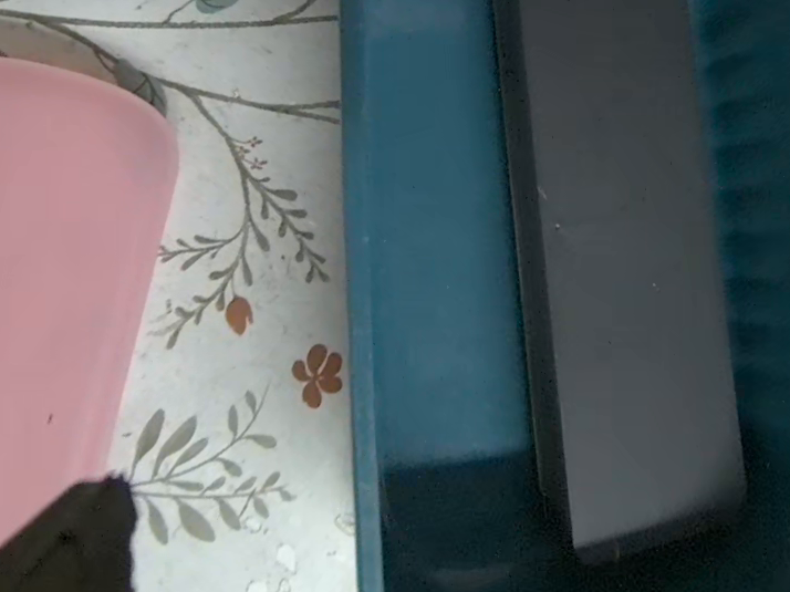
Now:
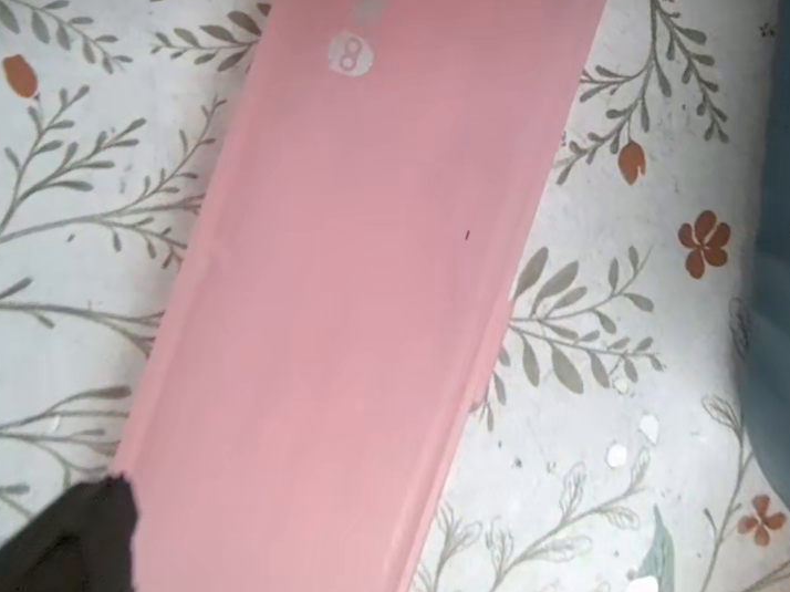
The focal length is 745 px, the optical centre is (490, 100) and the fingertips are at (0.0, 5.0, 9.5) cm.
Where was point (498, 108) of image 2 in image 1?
[73, 295]
